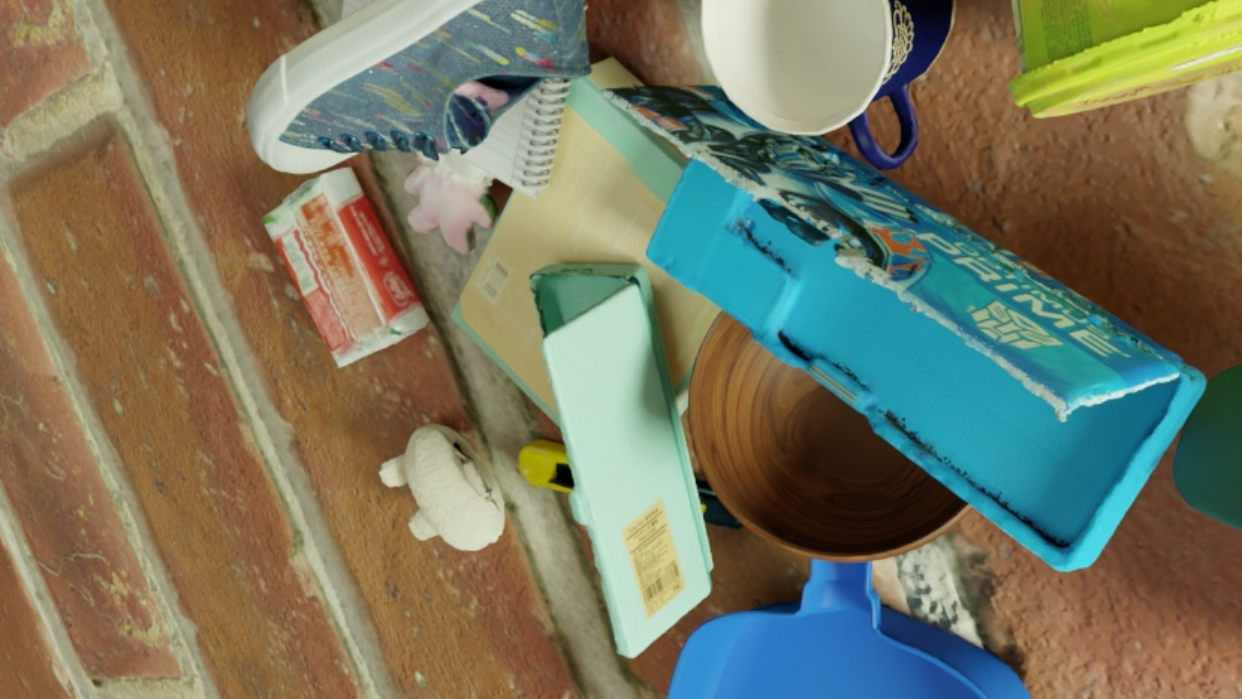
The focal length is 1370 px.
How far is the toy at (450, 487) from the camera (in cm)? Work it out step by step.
Endpoints: (412, 432), (480, 550)
True span ≈ 8.7 cm
Span in the image = √((480 - 412)² + (550 - 432)²) = 136 px
Distance from the camera = focal length · true span / span in the image = 1370 · 8.7 / 136 = 87.6 cm
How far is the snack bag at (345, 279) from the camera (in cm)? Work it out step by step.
Endpoints: (303, 183), (388, 347)
True span ≈ 11.9 cm
Span in the image = √((388 - 303)² + (347 - 183)²) = 185 px
Distance from the camera = focal length · true span / span in the image = 1370 · 11.9 / 185 = 88.1 cm
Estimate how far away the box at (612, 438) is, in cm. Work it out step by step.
Endpoints: (553, 265), (642, 654)
True span ≈ 20.4 cm
Span in the image = √((642 - 553)² + (654 - 265)²) = 399 px
Distance from the camera = focal length · true span / span in the image = 1370 · 20.4 / 399 = 70.0 cm
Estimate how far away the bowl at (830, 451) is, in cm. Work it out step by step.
Endpoints: (702, 342), (950, 528)
True span ≈ 14.6 cm
Span in the image = √((950 - 702)² + (528 - 342)²) = 310 px
Distance from the camera = focal length · true span / span in the image = 1370 · 14.6 / 310 = 64.5 cm
